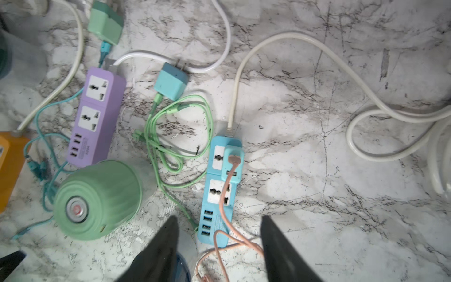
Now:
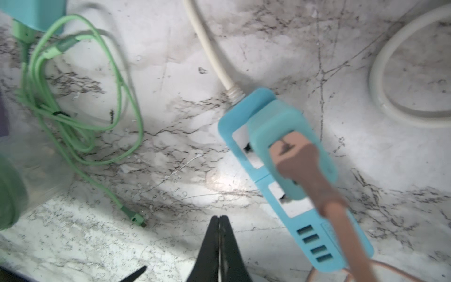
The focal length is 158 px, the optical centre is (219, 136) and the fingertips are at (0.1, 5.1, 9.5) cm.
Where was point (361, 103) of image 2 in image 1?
[344, 148]
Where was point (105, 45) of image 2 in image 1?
[205, 109]
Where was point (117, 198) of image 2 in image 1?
[186, 210]
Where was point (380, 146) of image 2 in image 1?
[357, 172]
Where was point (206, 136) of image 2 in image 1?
[259, 164]
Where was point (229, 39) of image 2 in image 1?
[276, 113]
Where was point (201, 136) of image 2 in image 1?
[256, 164]
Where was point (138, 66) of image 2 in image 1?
[222, 122]
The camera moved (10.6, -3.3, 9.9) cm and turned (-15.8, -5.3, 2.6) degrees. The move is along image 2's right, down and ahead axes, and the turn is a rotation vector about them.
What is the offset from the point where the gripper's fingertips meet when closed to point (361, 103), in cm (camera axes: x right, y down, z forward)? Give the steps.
Match in image 1: (344, 148)
Lens distortion: small
Corrected for the turn = (344, 148) rotated by (15.8, 5.3, -2.6) degrees = (373, 96)
Disparity in x = 373 - 361 = 12 px
Pixels from centre = 373 - 219 = 154 px
Depth = (focal length · move right - pixels from centre · move ahead) / disparity = (158 · 10.6 - 154 · 9.9) / 12 = (1674.8 - 1524.6) / 12 = 150.2 / 12 = 12.5 cm
Right of the camera ≈ 11.3 cm
Down from the camera ≈ -2.4 cm
Offset = (right, down, depth) - fingertips = (11.3, -2.4, 12.5) - (0.1, 5.1, 9.5) = (11.2, -7.5, 3.0) cm
Between the fingers? no
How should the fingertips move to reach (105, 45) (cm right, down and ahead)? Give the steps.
Match in image 1: (205, 109)
Lens distortion: small
Corrected for the turn = (205, 109) rotated by (15.8, 5.3, -2.6) degrees = (217, 61)
Disparity in x = 217 - 105 = 112 px
Pixels from centre = 217 - 219 = -2 px
Depth = (focal length · move right - pixels from centre · move ahead) / disparity = (158 · 10.6 - (-2) · 9.9) / 112 = (1674.8 - (-19.8)) / 112 = 1694.6 / 112 = 15.1 cm
Right of the camera ≈ -10.9 cm
Down from the camera ≈ -8.2 cm
Offset = (right, down, depth) - fingertips = (-10.9, -8.2, 15.1) - (0.1, 5.1, 9.5) = (-11.0, -13.3, 5.6) cm
Between the fingers? no
